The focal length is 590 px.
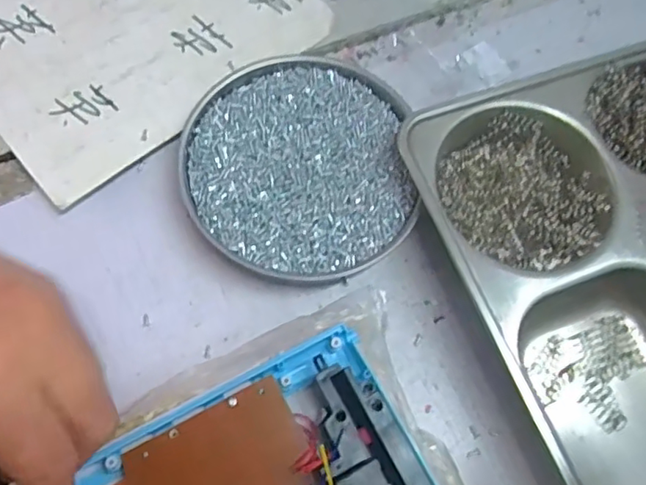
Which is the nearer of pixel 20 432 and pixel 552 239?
pixel 20 432

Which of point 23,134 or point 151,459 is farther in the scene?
point 23,134

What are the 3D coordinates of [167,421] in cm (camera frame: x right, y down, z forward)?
(-6.8, 7.8, 25.7)

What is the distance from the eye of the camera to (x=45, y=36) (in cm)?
36.9

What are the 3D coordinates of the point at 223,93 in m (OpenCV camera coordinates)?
(-0.058, -0.087, 0.344)

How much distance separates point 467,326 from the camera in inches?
12.66

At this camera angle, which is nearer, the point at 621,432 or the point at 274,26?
the point at 621,432

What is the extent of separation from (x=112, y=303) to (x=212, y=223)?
6.8 centimetres

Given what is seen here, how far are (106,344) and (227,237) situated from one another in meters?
0.08

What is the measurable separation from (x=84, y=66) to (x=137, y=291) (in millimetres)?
147

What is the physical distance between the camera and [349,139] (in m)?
0.34

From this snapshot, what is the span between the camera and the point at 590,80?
340 millimetres

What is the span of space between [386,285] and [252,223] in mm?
82

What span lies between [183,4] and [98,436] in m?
0.28

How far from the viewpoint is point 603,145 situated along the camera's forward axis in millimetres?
327

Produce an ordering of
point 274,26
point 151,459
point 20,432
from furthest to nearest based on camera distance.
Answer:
point 274,26 → point 151,459 → point 20,432

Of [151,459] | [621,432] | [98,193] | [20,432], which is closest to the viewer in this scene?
[20,432]

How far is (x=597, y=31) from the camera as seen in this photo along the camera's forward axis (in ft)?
1.31

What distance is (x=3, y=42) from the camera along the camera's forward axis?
365 millimetres

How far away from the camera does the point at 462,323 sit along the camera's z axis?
12.70 inches

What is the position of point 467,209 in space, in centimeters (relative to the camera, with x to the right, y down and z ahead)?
(8.1, -1.9, 32.8)

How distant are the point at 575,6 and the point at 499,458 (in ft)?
1.01

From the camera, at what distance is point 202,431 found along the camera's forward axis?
0.849 ft
